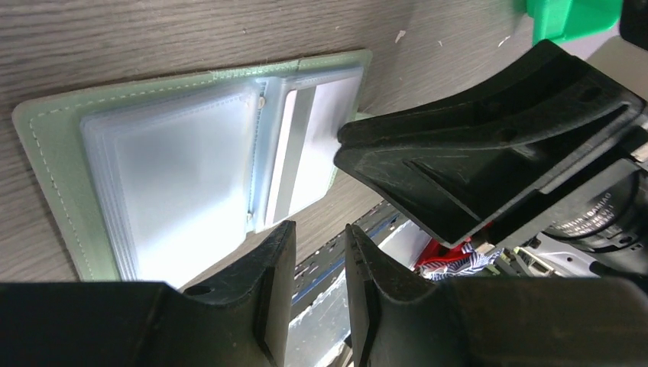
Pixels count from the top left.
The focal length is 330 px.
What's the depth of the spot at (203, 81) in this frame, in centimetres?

About 12.0 centimetres

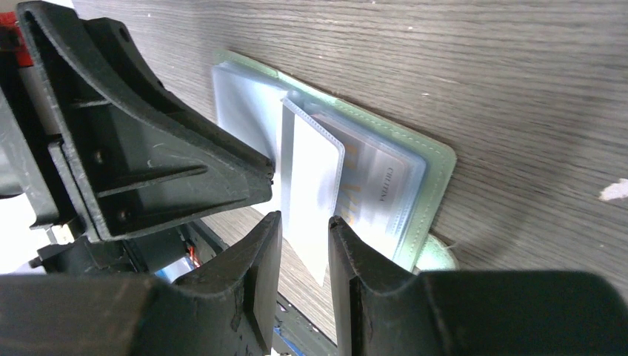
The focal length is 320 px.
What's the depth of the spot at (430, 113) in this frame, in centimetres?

About 11.8 centimetres

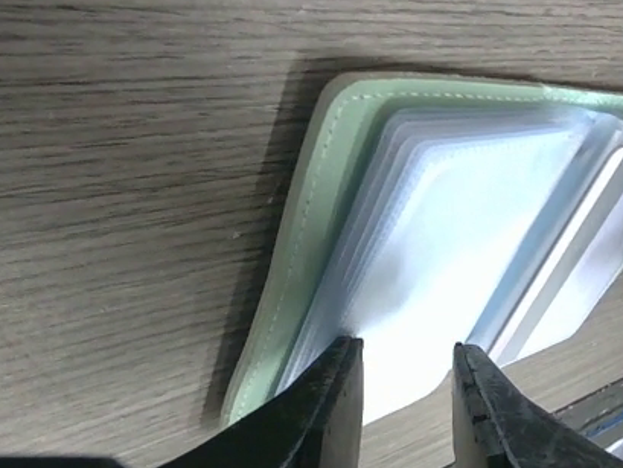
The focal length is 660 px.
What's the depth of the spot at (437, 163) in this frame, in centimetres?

About 12.0 centimetres

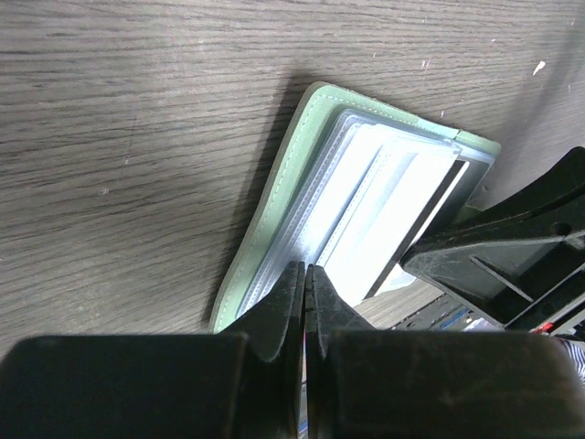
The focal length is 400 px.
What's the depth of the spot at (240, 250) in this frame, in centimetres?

About 13.9 centimetres

